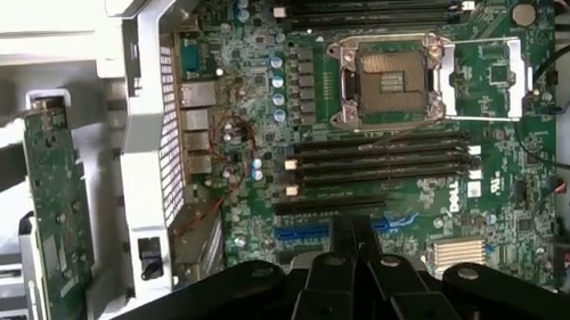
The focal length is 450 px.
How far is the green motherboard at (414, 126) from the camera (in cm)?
37.1
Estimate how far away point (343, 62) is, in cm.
35.4
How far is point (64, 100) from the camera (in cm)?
32.0
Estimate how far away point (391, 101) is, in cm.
36.2
